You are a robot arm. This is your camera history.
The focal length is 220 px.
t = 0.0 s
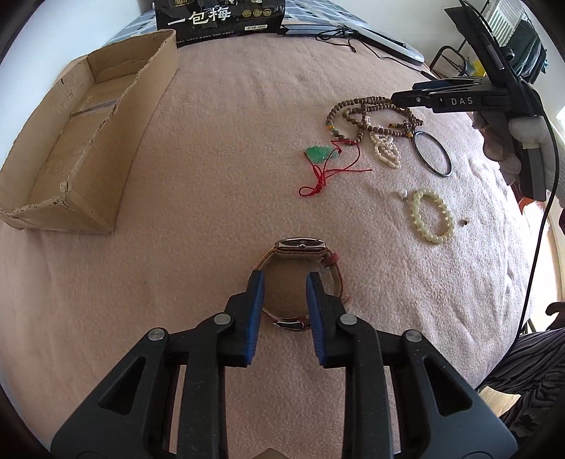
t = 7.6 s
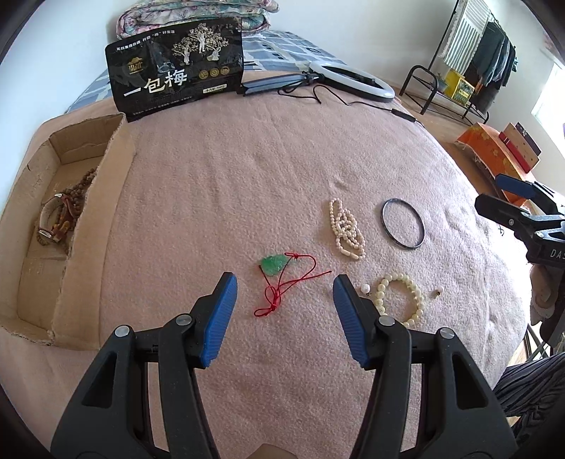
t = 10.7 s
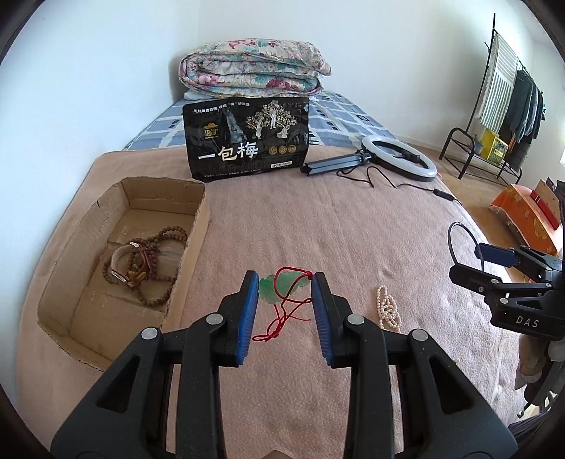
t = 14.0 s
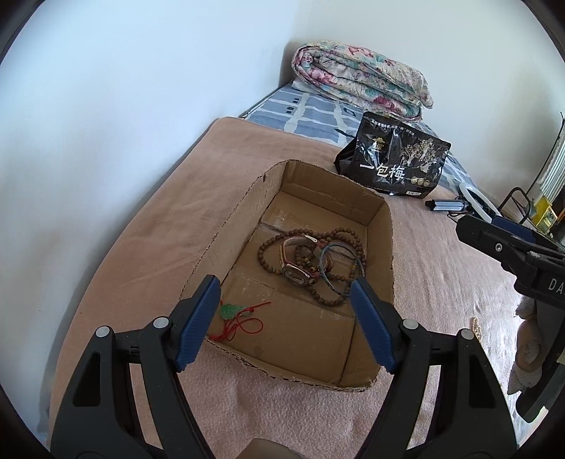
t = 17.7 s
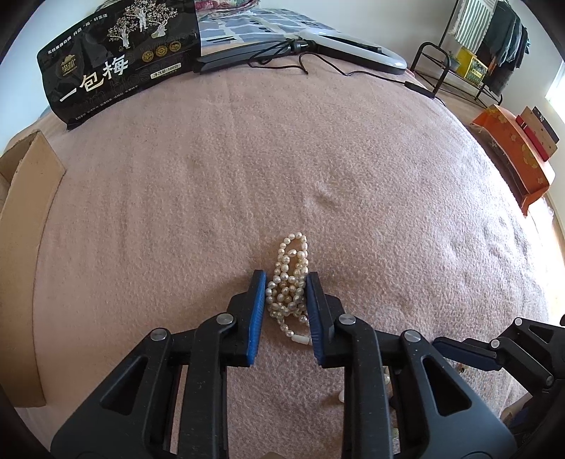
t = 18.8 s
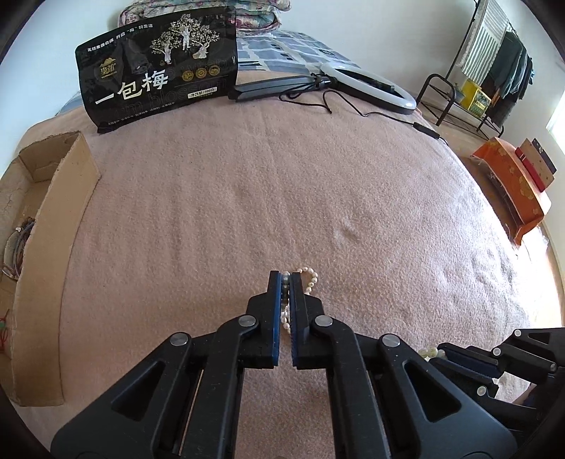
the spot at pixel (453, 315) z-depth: 15 centimetres
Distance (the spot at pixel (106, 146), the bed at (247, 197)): 22 centimetres
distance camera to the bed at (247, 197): 19 centimetres
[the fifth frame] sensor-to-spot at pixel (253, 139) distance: 17 centimetres
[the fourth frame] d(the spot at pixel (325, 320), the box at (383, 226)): 15 centimetres
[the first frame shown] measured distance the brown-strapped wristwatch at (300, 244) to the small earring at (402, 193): 12 centimetres
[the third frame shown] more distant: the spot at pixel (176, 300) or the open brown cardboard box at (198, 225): The open brown cardboard box at (198, 225)
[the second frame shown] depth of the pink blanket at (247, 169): 25 centimetres
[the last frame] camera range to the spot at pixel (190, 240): 16 centimetres
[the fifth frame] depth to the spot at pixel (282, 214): 14 centimetres
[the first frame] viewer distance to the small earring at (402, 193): 18 centimetres
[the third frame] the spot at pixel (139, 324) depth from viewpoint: 19 centimetres
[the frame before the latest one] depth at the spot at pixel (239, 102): 20 centimetres
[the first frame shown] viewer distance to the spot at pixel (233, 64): 24 centimetres
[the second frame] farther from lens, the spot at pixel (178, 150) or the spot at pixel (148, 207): The spot at pixel (178, 150)
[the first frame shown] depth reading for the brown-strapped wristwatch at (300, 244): 14 centimetres
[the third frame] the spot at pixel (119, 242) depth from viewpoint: 26 centimetres
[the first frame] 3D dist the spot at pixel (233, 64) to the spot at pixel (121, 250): 27 centimetres
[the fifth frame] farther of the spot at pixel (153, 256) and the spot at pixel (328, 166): The spot at pixel (328, 166)
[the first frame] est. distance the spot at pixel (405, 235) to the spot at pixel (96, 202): 24 centimetres
